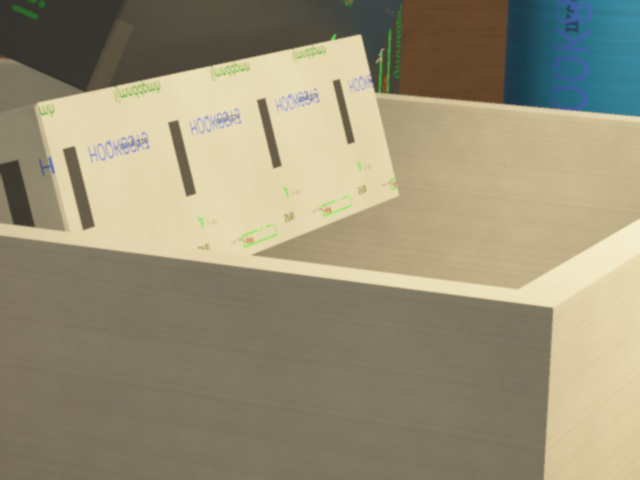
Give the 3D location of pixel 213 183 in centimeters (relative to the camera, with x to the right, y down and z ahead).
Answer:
(-3.1, -1.6, 61.5)

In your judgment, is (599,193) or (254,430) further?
(599,193)

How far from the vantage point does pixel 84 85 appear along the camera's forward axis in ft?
1.93

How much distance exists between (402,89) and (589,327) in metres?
4.06

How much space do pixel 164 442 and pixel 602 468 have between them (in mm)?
106

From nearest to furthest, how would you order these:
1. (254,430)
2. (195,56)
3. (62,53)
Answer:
1. (254,430)
2. (62,53)
3. (195,56)

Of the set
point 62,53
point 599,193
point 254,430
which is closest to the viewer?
point 254,430

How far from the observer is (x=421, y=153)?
780 mm

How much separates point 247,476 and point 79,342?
0.174 ft

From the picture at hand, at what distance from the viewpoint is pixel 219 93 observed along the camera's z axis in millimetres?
628

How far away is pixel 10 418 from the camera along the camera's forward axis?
0.53 m

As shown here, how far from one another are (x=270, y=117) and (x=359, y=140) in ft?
0.20

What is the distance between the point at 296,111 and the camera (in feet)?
2.20

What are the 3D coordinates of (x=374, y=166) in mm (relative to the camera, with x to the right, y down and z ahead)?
(18, -25, 717)

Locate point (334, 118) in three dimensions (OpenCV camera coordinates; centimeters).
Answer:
(0.5, -4.0, 69.6)

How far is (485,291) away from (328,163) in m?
0.22

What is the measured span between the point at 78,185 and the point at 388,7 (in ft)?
0.77

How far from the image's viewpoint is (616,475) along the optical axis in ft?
1.72

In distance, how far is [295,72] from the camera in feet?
2.22

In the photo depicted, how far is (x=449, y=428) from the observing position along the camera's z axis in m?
0.48

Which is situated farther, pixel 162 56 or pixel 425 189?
pixel 425 189

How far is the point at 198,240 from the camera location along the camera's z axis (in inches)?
23.66
